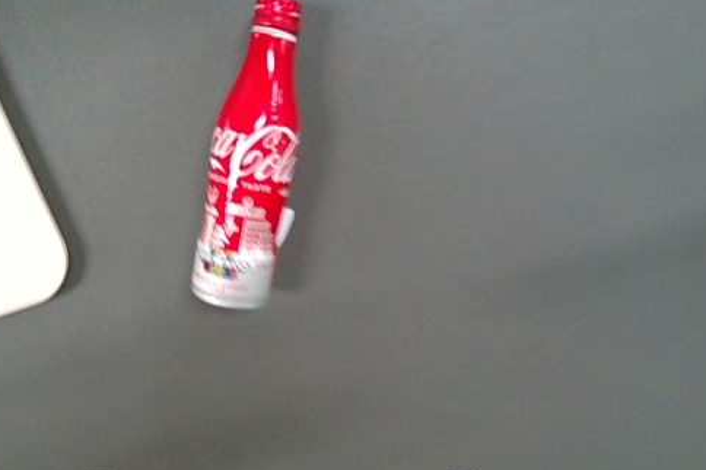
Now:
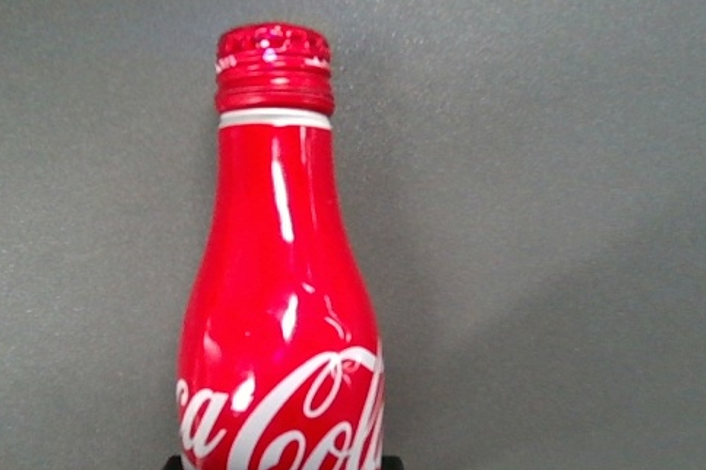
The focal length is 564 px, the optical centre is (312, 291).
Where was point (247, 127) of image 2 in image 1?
[261, 34]
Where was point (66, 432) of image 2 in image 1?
[152, 151]
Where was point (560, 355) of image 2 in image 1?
[378, 167]
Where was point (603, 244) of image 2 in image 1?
[408, 120]
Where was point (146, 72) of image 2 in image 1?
out of view
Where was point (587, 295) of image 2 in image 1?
[396, 142]
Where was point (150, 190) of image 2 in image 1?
[213, 47]
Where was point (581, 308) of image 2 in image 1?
[392, 147]
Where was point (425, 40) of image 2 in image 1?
[348, 6]
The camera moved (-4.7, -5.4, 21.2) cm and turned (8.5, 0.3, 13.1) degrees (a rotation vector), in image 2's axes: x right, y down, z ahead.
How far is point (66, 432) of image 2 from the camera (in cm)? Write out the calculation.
Match in image 1: (152, 151)
Lens distortion: small
Without the rotation = (152, 151) rotated by (-8.5, -0.3, -13.1) degrees = (134, 276)
Parallax in y = 276 − 432 = -156 px
Pixels from centre = 276 − 291 = -15 px
Depth = (focal length × move down − pixels from centre × move ahead) ÷ parallax = (564 × (-5.4) − (-15) × 21.2) ÷ (-156) = (-3045.6 − (-318)) ÷ (-156) = -2727.6 ÷ (-156) = 17.5 cm
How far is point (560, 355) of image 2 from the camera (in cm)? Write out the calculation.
Match in image 1: (378, 167)
Lens distortion: small
Without the rotation = (378, 167) rotated by (-8.5, -0.3, -13.1) degrees = (354, 241)
Parallax in x = 354 − 560 = -206 px
Pixels from centre = 354 − 312 = 42 px
Depth = (focal length × move right − pixels from centre × move ahead) ÷ parallax = (564 × (-4.7) − 42 × 21.2) ÷ (-206) = (-2650.8 − 890.4) ÷ (-206) = -3541.2 ÷ (-206) = 17.2 cm
